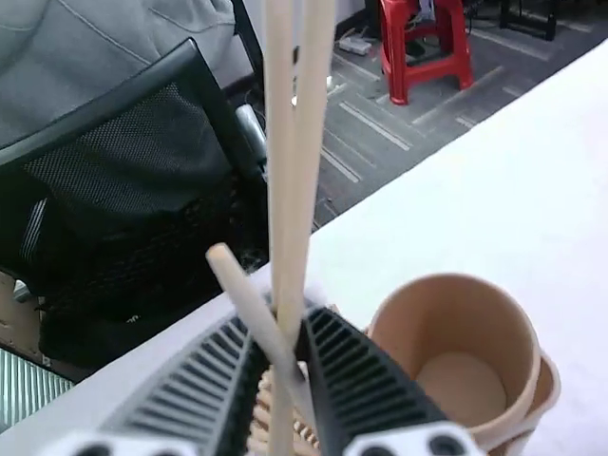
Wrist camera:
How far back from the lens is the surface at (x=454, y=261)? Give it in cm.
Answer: approx. 40.2 centimeters
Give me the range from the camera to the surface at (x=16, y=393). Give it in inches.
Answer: approx. 37.7 inches
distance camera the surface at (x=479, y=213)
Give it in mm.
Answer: approx. 427 millimeters
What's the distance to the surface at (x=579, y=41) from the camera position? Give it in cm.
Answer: approx. 159.0 centimeters
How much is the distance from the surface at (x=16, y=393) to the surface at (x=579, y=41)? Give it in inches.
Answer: approx. 81.6 inches
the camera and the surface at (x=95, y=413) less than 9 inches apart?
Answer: no
